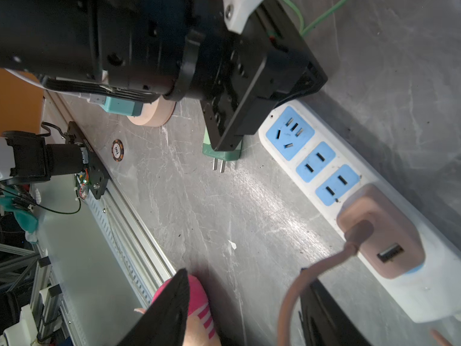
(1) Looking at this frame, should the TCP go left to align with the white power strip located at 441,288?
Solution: no
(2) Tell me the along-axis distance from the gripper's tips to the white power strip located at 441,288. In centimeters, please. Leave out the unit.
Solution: 2.4
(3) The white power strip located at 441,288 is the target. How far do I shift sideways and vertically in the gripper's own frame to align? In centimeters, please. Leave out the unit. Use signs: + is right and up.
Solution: 13.0, -4.0
